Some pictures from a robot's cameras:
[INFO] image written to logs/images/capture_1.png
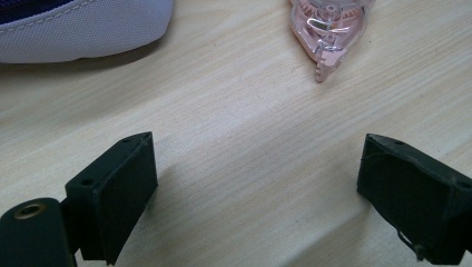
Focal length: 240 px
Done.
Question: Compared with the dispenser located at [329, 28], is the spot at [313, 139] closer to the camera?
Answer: yes

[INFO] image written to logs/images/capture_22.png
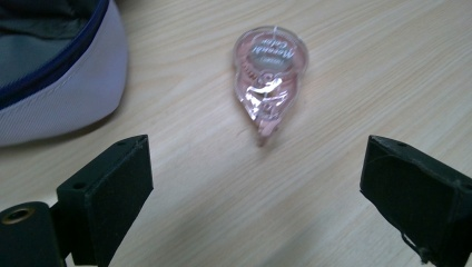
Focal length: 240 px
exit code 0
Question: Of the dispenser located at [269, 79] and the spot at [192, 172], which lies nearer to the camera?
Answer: spot at [192, 172]

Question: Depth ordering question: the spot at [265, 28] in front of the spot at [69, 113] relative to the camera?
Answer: no

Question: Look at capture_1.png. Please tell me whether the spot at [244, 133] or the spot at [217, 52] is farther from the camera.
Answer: spot at [217, 52]

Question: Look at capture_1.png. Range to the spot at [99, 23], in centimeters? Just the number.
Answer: 10.6

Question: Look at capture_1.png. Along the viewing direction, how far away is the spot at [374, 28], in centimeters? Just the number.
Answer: 14.2

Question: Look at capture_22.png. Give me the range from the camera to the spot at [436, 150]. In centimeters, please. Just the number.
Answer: 14.4

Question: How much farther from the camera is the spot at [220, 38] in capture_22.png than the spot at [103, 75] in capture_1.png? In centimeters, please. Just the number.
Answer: 6.0

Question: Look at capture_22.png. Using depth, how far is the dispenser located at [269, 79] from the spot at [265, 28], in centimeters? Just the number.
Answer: 4.6

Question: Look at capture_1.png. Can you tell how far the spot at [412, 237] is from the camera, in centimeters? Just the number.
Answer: 6.9

